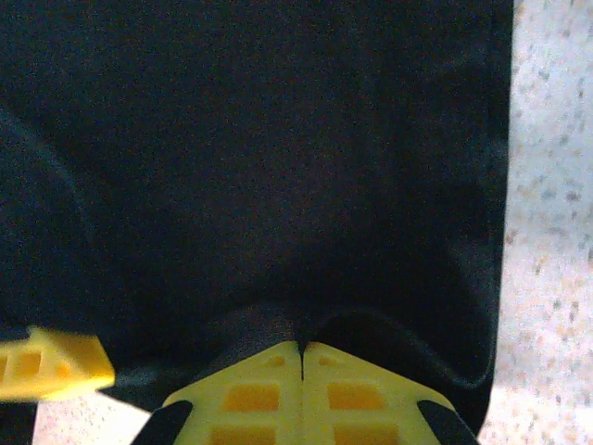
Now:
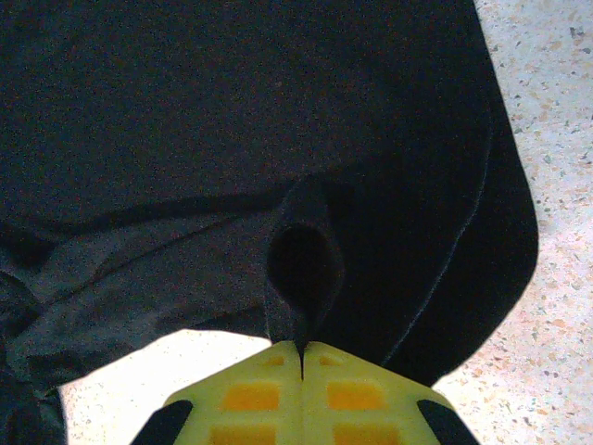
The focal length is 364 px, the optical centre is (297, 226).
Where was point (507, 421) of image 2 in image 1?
out of view
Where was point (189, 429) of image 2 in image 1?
on the gripper
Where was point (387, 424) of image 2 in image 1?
on the gripper
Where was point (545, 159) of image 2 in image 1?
out of view
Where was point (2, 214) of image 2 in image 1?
out of view
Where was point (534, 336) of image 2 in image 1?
out of view
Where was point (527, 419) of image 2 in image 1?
out of view
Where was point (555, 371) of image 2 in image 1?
out of view
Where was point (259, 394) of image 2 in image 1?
on the gripper
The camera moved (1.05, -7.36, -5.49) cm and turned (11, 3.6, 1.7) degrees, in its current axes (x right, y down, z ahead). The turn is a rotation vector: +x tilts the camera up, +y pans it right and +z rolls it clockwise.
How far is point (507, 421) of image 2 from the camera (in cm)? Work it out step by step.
Match in image 1: out of view, so can't triangulate
Depth by eye ≈ 16.1 cm
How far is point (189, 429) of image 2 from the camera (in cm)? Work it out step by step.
Match in image 1: it moves with the camera, so can't triangulate
Depth by eye ≈ 5.6 cm
